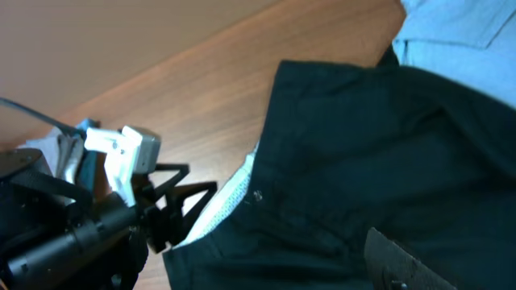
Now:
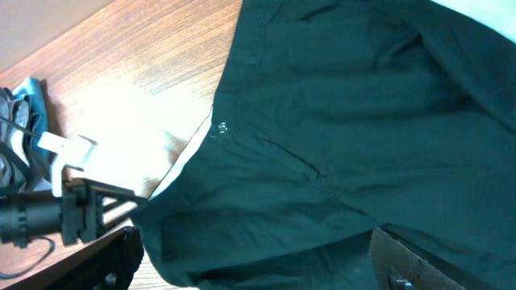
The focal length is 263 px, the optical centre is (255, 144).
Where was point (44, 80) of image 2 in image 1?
[99, 122]
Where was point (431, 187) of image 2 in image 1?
[456, 247]
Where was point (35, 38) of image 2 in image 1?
[98, 87]
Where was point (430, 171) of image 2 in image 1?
[453, 231]
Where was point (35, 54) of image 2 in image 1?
[95, 99]
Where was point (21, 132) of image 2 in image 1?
[74, 166]
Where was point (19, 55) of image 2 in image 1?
[82, 100]
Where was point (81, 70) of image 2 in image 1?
[132, 115]
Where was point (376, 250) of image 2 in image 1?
on the gripper
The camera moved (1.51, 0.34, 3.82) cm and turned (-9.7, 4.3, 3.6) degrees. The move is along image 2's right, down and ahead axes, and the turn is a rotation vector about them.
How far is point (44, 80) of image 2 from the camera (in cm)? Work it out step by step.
Same point in image 1: (99, 122)
Lens distortion: small
Corrected for the turn = (99, 122) rotated by (9.7, -4.3, -3.6) degrees = (64, 85)
Shift in x = 64 - 44 = 20 px
Pixels from centre = 64 - 255 = -191 px
Depth = (focal length * move right - pixels from centre * move ahead) / shift = (263 * 1.51 - (-191) * 3.82) / 20 = (397.13 - (-729.62)) / 20 = 1126.75 / 20 = 56.3 cm
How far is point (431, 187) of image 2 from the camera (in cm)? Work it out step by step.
Same point in image 1: (456, 247)
Lens distortion: small
Corrected for the turn = (456, 247) rotated by (9.7, -4.3, -3.6) degrees = (423, 184)
Shift in x = 423 - 431 = -8 px, too small to triangulate
Estimated depth ~ 28.5 cm
